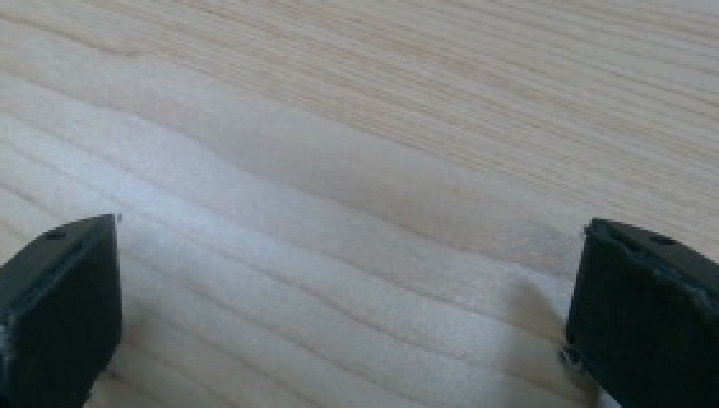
Q1. What depth would a depth sensor at the camera report for the surface at column 207, row 93?
A1. That's 12.5 cm.

Q2. Length of the straight line joining the surface at column 258, row 42 and the surface at column 363, row 154?
A2. Around 4.0 cm.

Q3. distance camera the surface at column 82, row 116
A3. 11.8 cm.

Q4. Can you tell me whether the surface at column 210, row 304 or the surface at column 363, row 154 is closer to the camera?
A4. The surface at column 210, row 304 is the nearer one.

Q5. What depth would a depth sensor at the camera report for the surface at column 258, row 42?
A5. 13.4 cm from the camera.

Q6. Give the depth of the surface at column 376, row 251 relative to the camera.
A6. Roughly 11.0 cm.

Q7. Depth to the surface at column 411, row 212, please.
A7. It's about 11.5 cm away.

